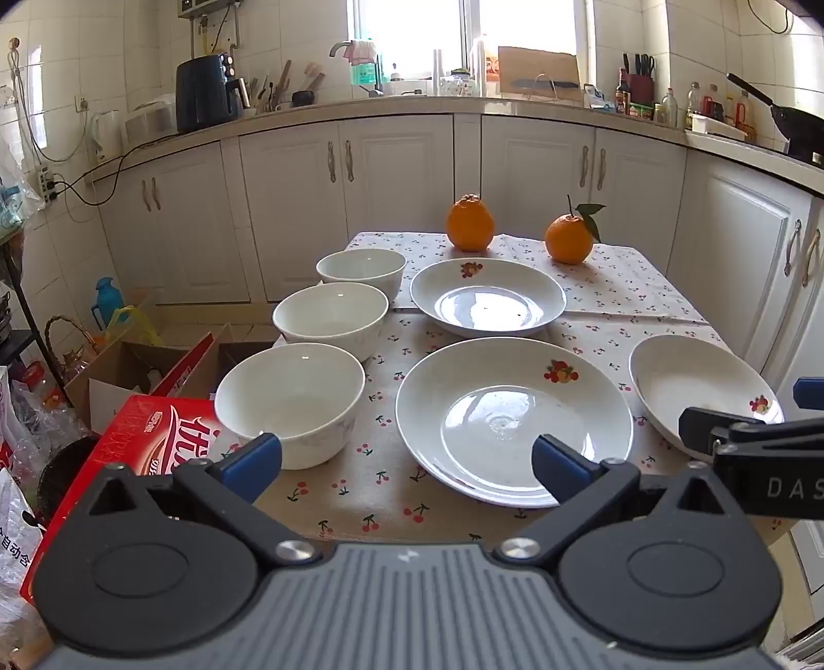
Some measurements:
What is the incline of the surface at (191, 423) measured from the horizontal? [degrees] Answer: Around 2°
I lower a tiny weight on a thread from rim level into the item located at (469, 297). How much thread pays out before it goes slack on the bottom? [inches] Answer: Around 1 inch
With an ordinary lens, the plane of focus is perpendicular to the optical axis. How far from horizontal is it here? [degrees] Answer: Around 57°
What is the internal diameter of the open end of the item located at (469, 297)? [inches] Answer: Around 7 inches
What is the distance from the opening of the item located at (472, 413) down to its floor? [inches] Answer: Around 1 inch
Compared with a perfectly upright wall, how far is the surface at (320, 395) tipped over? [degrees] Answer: Around 40°
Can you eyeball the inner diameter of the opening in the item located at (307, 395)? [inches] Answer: Around 4 inches
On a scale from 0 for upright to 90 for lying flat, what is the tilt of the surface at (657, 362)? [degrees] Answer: Around 49°
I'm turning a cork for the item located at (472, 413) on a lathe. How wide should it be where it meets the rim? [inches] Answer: Around 7 inches
